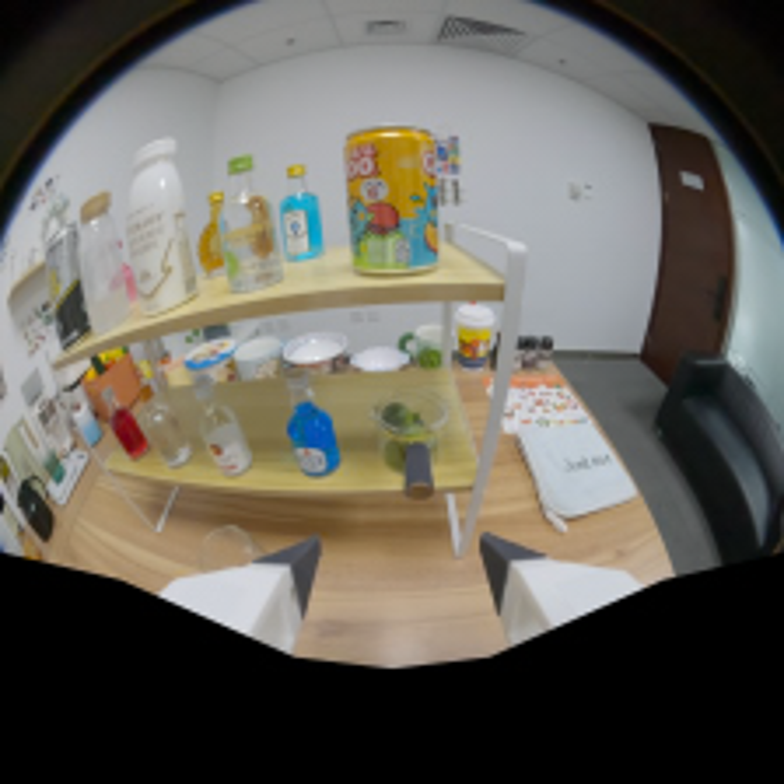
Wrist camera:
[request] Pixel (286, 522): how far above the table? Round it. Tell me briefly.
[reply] It's 0 cm up.
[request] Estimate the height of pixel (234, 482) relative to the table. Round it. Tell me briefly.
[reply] It's 16 cm up.
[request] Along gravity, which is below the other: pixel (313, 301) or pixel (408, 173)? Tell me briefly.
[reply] It's pixel (313, 301).
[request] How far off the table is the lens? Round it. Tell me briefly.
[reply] The camera is at 37 cm.
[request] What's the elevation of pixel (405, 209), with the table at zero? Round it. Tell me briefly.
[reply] Its height is 37 cm.
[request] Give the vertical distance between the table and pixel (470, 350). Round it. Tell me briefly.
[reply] Its height is 6 cm.
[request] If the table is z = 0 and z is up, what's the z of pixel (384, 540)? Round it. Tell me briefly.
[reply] Its height is 0 cm.
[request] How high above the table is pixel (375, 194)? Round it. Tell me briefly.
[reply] Its height is 38 cm.
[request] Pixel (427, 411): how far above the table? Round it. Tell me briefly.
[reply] Its height is 20 cm.
